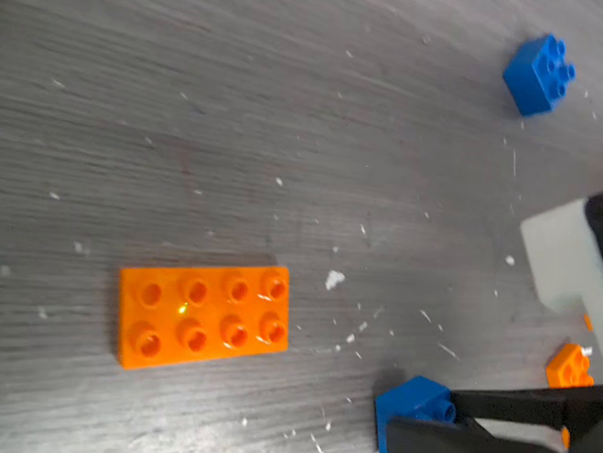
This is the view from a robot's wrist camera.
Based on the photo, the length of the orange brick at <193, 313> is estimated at 64 mm.
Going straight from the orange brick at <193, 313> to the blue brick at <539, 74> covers 240 mm.
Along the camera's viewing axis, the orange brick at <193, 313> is 161 mm out.
